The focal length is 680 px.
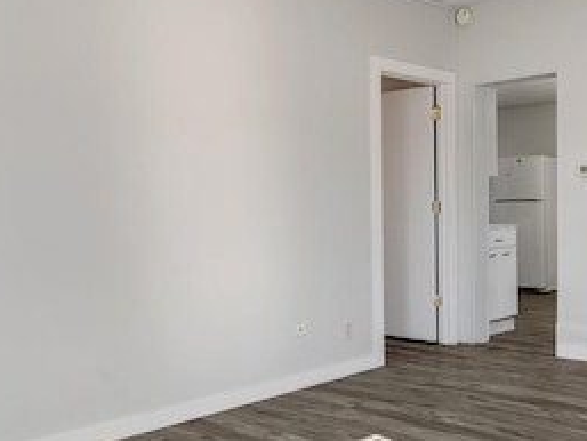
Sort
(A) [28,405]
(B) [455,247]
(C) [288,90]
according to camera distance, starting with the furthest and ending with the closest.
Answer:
(B) [455,247] → (C) [288,90] → (A) [28,405]

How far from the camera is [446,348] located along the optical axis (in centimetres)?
527

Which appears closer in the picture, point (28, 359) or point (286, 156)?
point (28, 359)

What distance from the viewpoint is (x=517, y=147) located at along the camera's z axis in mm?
9527

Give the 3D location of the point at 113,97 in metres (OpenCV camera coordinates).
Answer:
(-0.86, -0.62, 3.69)

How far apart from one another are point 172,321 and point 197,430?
59cm

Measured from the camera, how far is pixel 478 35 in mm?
5189

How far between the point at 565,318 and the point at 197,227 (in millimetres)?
2661

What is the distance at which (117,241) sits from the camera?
3.71 meters

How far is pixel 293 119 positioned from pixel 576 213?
2.11 m

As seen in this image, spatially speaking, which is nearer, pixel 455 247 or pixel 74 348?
pixel 74 348

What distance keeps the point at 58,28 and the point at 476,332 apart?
3.65 m

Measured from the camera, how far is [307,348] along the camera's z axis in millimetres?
4471

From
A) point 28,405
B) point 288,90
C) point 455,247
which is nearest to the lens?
point 28,405

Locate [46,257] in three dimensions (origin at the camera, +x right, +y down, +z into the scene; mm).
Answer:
(-1096, 165, 3509)

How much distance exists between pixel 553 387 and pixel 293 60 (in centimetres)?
261

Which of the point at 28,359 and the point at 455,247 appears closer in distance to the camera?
the point at 28,359

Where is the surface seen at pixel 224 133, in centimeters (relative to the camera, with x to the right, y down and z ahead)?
(-36, -50, 408)

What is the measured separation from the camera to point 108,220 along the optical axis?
12.1ft

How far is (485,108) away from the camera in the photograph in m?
5.41

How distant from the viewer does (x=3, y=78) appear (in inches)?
133

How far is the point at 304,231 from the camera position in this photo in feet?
14.6

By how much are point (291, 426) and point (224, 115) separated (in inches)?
69.4
